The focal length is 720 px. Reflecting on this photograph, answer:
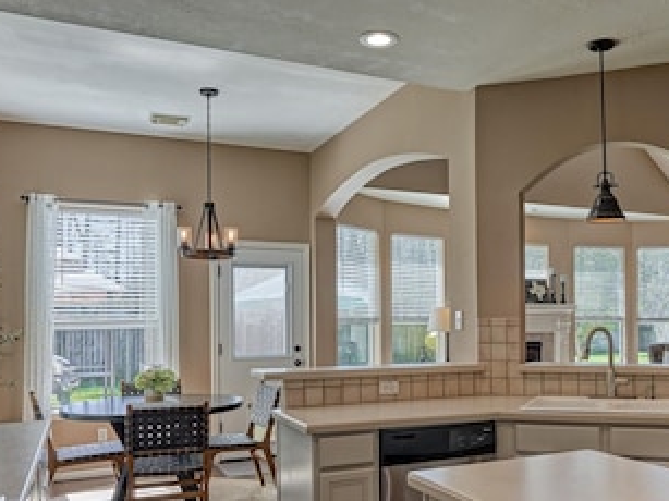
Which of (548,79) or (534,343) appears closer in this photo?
(548,79)

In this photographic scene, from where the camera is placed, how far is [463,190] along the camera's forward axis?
433cm

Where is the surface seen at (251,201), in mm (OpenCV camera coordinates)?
(-733, -438, 7031)

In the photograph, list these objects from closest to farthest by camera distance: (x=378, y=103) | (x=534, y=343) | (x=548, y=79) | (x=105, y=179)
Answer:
(x=548, y=79)
(x=378, y=103)
(x=105, y=179)
(x=534, y=343)

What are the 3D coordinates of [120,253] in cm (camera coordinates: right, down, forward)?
(-181, 6, 667)

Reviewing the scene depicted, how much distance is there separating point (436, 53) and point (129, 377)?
13.9ft

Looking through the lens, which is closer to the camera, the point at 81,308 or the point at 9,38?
the point at 9,38

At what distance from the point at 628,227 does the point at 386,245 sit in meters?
3.56

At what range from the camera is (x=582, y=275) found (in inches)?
364

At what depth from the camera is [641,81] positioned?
387 cm

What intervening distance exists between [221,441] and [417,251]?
3.73 meters

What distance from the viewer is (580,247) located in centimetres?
924

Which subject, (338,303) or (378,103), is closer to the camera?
(378,103)

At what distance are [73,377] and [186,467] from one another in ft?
7.82

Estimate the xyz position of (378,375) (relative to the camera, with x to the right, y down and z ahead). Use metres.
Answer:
(0.24, 0.68, 3.83)

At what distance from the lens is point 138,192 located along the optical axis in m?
6.74

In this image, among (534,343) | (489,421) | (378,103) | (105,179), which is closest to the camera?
(489,421)

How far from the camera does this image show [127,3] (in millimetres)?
3362

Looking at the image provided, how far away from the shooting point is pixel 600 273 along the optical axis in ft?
30.3

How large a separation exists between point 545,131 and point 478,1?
3.91 ft

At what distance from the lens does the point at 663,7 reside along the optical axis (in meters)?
3.12

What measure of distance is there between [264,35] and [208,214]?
2307 mm

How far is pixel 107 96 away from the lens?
5.68 m
